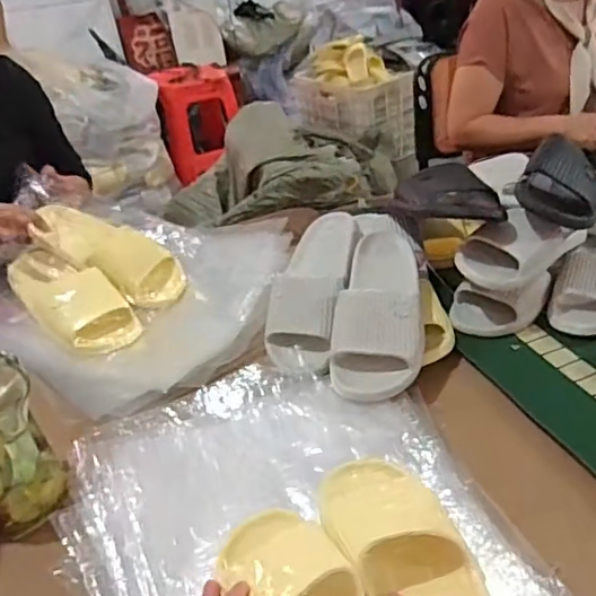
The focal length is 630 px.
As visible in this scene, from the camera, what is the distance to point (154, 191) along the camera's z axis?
8.705ft

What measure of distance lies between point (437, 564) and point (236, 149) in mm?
1020

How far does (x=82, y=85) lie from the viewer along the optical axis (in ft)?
8.097

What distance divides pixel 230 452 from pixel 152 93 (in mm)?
2176

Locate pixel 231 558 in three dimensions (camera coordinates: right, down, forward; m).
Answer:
(-0.054, 0.224, 0.538)

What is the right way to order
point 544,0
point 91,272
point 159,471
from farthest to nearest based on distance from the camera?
point 544,0, point 91,272, point 159,471

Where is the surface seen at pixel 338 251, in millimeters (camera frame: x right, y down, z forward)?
(60, -63, 895)

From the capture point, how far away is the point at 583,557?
1.872ft

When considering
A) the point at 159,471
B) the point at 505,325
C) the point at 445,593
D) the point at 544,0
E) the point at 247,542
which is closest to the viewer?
the point at 445,593

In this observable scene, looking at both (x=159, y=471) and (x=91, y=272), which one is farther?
(x=91, y=272)

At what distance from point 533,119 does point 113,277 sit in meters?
0.972

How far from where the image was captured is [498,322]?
838 millimetres

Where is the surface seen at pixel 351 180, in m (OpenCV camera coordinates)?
(0.108, -0.221, 1.227)

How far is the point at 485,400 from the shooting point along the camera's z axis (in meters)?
0.746

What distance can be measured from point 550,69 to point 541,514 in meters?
1.050

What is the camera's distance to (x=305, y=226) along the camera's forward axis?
38.07 inches

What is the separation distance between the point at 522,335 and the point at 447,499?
31.3 centimetres

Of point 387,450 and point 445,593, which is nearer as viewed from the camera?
point 445,593

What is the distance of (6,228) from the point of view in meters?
0.978

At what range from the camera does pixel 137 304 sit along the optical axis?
93.5cm

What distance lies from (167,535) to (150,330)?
1.293ft

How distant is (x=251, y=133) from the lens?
1.385 metres

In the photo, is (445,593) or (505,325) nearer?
(445,593)
